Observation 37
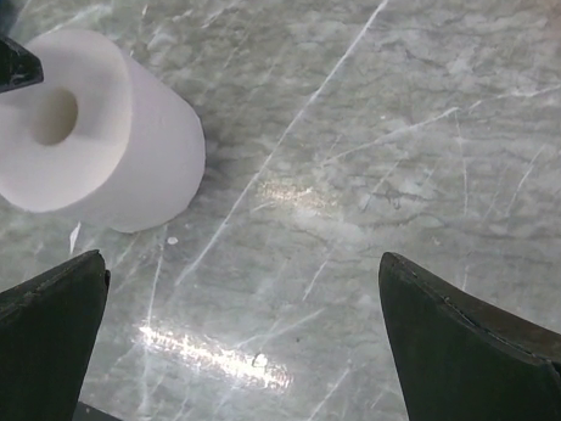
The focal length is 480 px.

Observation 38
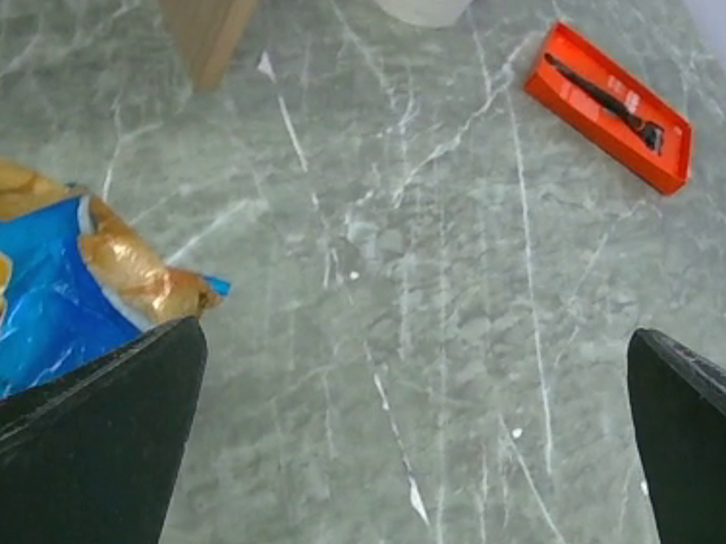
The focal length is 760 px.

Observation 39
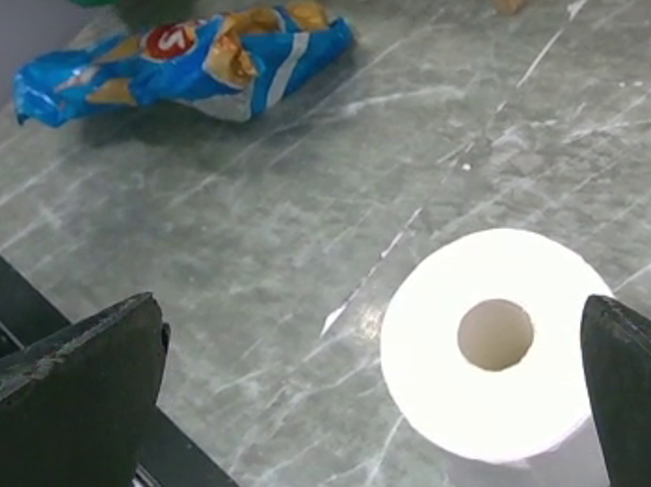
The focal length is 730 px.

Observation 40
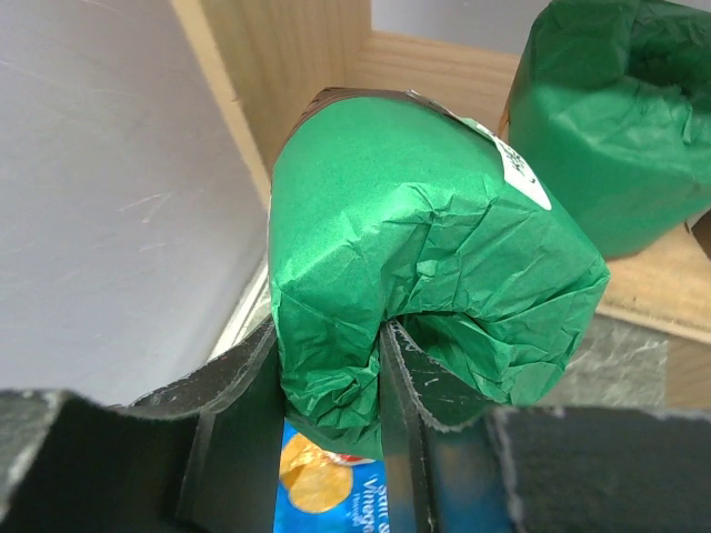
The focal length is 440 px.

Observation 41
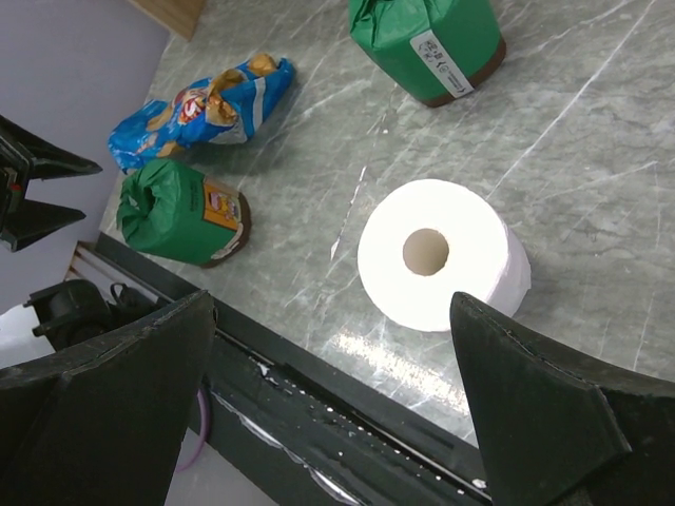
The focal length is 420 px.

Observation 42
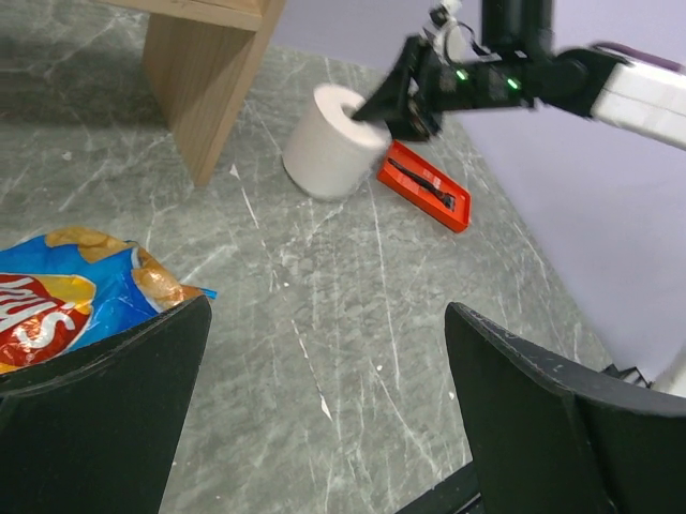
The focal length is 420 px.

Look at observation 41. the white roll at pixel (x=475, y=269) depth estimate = 27.4 cm
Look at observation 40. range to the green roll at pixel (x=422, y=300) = 12.0 cm
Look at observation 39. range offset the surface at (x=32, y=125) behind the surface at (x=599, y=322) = 62.3 cm
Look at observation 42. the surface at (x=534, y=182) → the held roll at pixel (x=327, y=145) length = 56.2 cm
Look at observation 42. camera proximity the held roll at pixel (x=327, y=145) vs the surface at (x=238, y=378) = The surface at (x=238, y=378)
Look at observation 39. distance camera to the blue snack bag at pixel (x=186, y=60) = 54.1 cm
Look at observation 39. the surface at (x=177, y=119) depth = 66.6 cm
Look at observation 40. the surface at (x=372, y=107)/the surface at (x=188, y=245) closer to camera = The surface at (x=372, y=107)
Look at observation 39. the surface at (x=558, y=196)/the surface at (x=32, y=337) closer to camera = The surface at (x=558, y=196)
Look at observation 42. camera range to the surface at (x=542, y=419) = 7.5 cm
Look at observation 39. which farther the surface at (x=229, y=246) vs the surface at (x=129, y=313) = The surface at (x=229, y=246)
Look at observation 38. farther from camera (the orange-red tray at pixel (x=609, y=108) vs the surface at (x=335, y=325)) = The orange-red tray at pixel (x=609, y=108)
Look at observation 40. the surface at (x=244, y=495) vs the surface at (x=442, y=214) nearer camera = The surface at (x=244, y=495)
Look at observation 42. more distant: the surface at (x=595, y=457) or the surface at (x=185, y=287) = The surface at (x=185, y=287)
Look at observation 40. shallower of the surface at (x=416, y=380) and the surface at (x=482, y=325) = The surface at (x=416, y=380)
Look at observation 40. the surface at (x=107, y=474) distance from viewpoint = 4.5 cm
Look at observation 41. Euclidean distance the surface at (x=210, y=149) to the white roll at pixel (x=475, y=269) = 47.0 cm
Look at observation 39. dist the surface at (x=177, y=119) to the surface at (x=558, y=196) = 35.8 cm
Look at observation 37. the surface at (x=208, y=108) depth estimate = 35.9 cm
